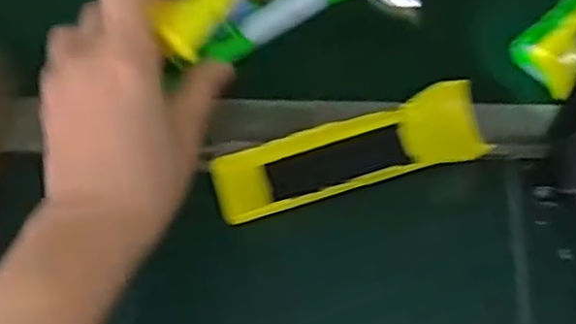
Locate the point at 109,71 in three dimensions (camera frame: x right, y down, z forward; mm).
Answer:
(-79, -40, 333)

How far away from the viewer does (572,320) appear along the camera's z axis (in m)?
0.396

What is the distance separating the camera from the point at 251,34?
1.280 feet

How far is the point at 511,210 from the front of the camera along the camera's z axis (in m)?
0.402

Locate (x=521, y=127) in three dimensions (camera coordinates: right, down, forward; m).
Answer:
(0.151, -0.022, 0.426)

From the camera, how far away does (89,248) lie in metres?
0.299

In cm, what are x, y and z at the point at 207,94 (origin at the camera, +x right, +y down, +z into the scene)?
(-4.0, -3.5, 37.9)

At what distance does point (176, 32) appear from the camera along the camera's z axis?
355 mm

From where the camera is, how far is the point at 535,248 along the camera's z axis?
0.404 meters

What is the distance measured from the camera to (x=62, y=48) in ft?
1.195

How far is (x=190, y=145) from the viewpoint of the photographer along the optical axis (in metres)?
0.358

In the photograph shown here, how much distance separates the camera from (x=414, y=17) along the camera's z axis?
0.408 meters
